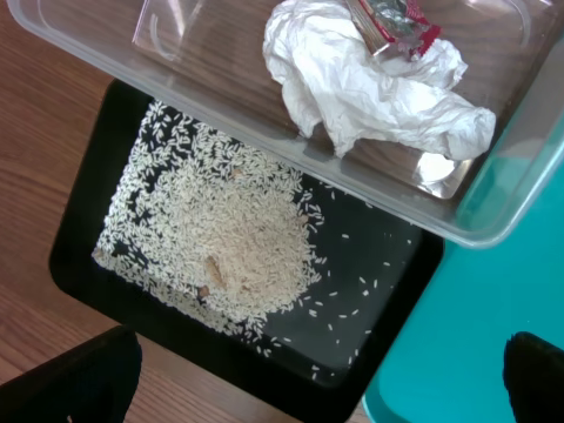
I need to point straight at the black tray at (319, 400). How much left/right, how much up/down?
0.01 metres to the left, 0.21 metres down
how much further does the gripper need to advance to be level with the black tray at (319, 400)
0.15 metres
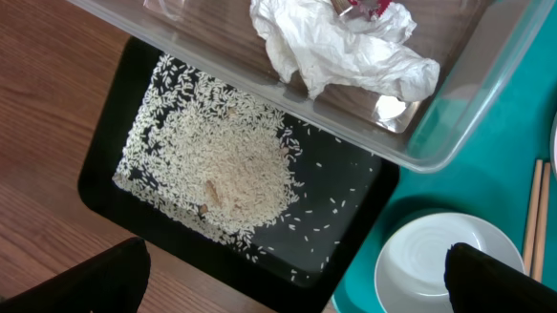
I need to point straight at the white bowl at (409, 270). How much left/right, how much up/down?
0.11 metres to the right, 0.17 metres down
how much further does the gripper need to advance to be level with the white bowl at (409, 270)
0.15 metres
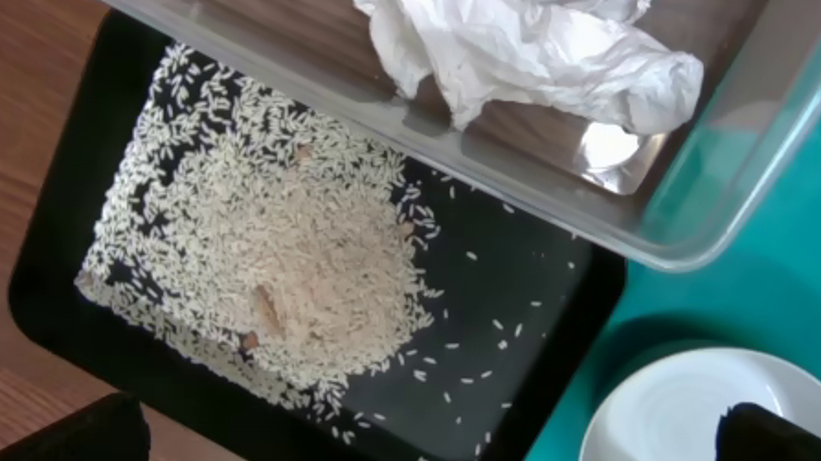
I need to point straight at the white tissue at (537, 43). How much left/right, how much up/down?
0.04 metres to the right, 0.03 metres up
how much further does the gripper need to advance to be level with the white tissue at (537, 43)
0.18 metres
